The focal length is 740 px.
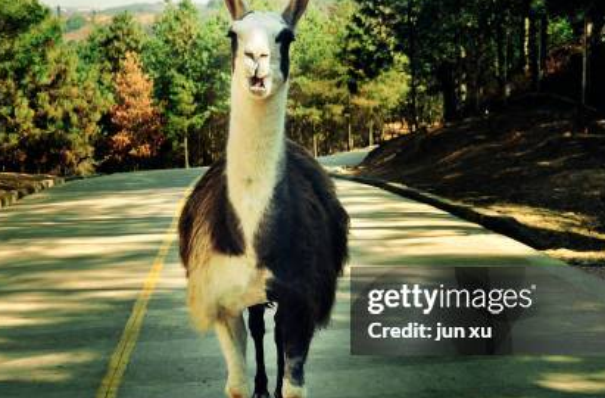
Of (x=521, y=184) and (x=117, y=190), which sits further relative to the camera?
(x=117, y=190)

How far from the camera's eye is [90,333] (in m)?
7.26

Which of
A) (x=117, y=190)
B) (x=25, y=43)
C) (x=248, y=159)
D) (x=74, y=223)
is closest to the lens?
(x=248, y=159)

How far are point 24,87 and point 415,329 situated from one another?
166ft

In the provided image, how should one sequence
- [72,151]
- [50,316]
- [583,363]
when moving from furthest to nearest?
[72,151] → [50,316] → [583,363]

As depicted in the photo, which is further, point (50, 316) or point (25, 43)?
point (25, 43)

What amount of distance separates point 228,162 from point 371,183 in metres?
20.6

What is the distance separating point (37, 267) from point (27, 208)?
393 inches

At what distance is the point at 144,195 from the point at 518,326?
1664 centimetres

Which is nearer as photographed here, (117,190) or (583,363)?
(583,363)

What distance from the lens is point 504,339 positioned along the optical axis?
6.84 m

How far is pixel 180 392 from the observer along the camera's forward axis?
5.58m

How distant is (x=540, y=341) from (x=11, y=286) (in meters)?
6.63

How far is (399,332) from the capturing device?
7207mm

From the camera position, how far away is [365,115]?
7533 cm

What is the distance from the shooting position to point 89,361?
6.38 meters

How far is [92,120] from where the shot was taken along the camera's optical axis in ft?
191

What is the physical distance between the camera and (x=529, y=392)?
5.51 m

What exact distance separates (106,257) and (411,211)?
7.29 m

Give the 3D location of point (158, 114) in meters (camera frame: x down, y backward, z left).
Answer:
(-7.49, -65.51, 12.78)

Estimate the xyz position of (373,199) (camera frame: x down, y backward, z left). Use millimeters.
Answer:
(21, -18992, -1788)

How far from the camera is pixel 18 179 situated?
30014mm

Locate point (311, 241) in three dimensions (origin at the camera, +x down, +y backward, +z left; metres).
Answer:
(0.24, -4.32, -0.05)
